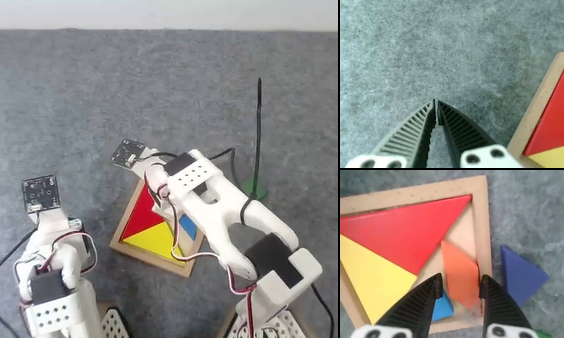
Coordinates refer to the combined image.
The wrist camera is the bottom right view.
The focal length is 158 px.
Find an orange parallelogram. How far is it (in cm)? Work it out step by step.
Location: (460, 271)
Endpoints: (446, 277), (478, 272)
Span in pixels = √((478 − 446)² + (277 − 272)²) = 32 px
Real span ≈ 2.8 cm
Depth = focal length × real span / span in pixels = 158 × 2.8 / 32 = 13.8 cm
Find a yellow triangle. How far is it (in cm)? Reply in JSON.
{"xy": [375, 282], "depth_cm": 13.5}
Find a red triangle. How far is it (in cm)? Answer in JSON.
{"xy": [406, 236], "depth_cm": 11.9}
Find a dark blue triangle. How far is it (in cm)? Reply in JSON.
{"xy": [520, 275], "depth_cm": 13.1}
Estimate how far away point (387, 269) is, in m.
0.13
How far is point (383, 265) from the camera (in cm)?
12.8
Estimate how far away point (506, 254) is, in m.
0.12
